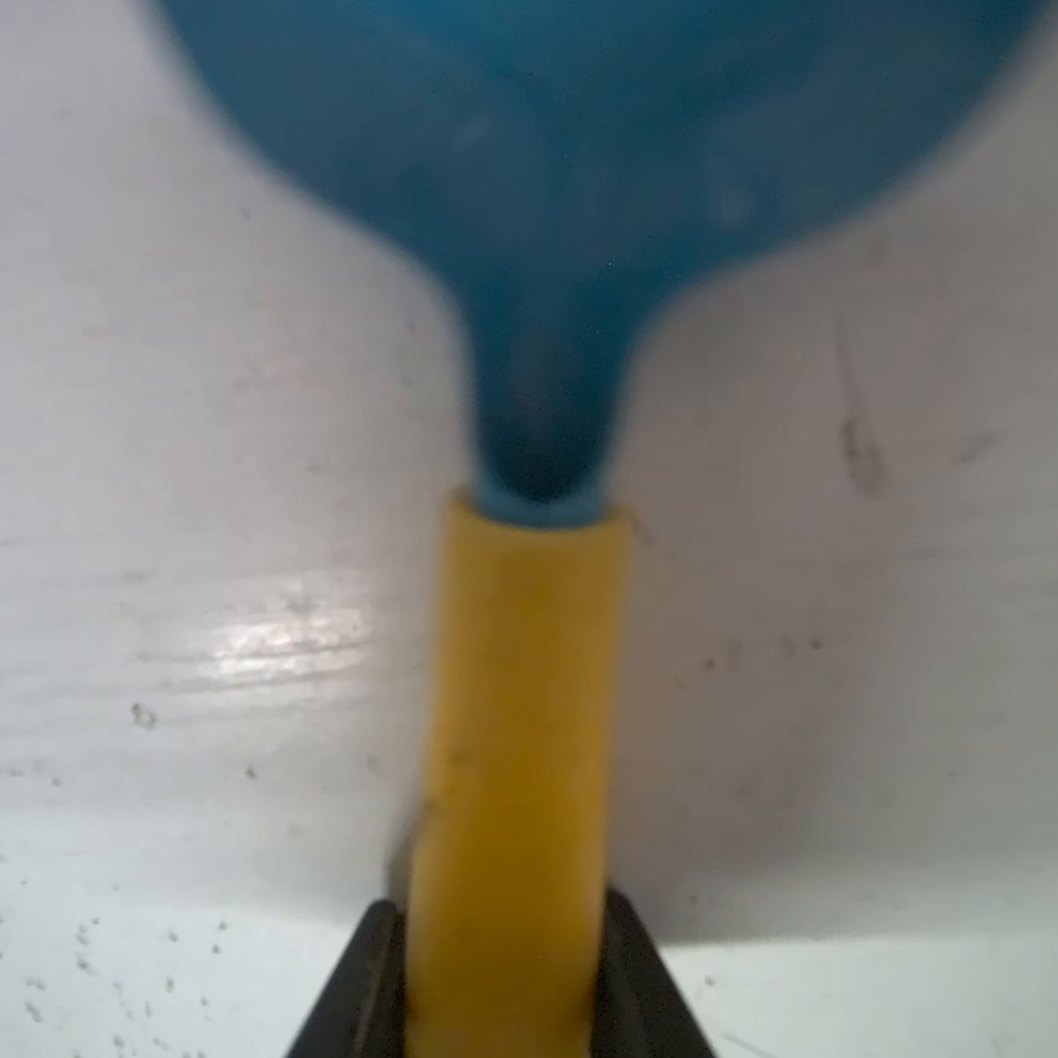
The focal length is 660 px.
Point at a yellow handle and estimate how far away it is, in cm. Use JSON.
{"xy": [509, 842], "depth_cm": 7.3}
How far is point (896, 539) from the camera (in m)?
0.070
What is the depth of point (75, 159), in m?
0.061
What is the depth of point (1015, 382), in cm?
6.3
